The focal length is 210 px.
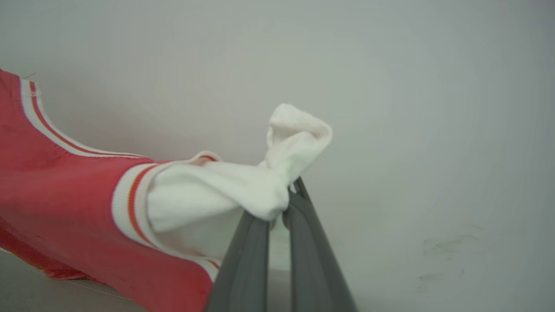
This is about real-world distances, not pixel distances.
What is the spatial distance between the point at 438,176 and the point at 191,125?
374mm

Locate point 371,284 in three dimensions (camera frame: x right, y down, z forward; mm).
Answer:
(206, 283, 449)

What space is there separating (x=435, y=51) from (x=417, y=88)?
43mm

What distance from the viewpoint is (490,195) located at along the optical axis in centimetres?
32.5

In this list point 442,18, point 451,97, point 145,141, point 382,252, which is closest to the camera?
point 442,18

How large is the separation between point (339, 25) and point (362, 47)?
0.120 ft

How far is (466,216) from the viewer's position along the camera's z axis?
0.35 m

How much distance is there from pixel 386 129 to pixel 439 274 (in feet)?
1.17

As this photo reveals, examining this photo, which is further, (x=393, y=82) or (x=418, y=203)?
(x=418, y=203)

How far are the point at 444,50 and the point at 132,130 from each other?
421 mm

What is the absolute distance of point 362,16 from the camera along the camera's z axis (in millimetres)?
229

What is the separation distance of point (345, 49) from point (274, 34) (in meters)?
0.09

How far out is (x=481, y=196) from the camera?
0.33 m

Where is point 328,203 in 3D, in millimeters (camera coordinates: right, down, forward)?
(87, 84, 351)

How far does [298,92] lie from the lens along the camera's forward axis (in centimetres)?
27.3

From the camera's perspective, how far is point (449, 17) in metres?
0.22

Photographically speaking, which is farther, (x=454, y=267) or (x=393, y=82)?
(x=454, y=267)

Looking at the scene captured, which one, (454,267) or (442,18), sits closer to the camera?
(442,18)

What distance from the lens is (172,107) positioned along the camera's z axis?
28.8cm

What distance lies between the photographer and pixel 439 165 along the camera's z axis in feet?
1.01

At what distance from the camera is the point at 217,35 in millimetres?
244

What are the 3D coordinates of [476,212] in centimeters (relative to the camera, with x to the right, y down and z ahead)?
(33.8, 9.9, 34.3)

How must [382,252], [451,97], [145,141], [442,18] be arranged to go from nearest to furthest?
[442,18] < [451,97] < [145,141] < [382,252]
